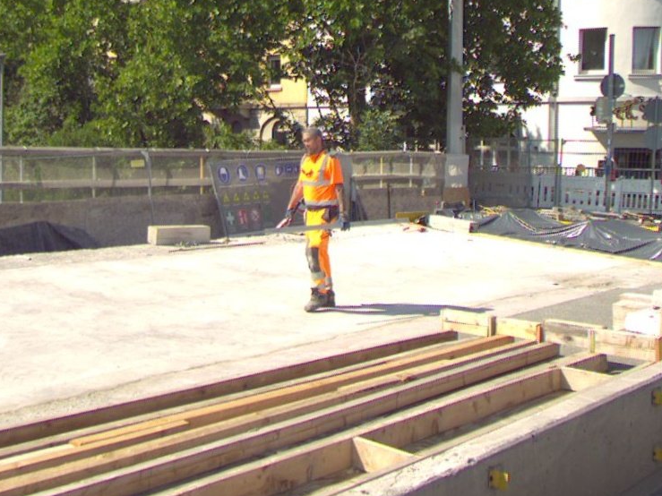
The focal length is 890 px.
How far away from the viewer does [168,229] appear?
1302 cm

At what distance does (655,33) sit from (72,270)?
3590 cm

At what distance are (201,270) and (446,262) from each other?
386 centimetres

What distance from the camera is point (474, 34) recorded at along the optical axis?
86.5ft

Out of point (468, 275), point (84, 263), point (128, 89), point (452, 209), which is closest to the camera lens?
point (84, 263)

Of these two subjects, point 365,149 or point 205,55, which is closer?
point 365,149

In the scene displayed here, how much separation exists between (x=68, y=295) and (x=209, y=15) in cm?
1483

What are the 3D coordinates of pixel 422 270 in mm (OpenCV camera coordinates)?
(1160, 271, 12190)

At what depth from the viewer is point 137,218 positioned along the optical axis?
14.2 meters

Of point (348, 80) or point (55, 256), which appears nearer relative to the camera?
point (55, 256)

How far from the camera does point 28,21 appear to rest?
90.8 feet

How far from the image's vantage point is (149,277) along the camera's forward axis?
10.1 meters

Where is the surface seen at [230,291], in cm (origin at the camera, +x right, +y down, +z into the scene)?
(-111, 46, 976)

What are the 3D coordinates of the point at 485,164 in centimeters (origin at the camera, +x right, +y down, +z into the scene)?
(419, -226, 2556)

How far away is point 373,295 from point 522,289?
6.89 ft

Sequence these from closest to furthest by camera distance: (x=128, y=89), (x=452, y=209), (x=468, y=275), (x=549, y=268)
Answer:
(x=468, y=275) → (x=549, y=268) → (x=452, y=209) → (x=128, y=89)

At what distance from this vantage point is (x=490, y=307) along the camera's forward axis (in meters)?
9.83

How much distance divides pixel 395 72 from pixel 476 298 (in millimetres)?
15896

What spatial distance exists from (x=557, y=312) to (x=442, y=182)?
13.4m

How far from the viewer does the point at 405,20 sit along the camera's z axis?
71.0ft

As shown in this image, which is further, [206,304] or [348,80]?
[348,80]

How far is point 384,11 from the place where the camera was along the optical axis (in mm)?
24995

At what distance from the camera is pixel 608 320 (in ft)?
28.8
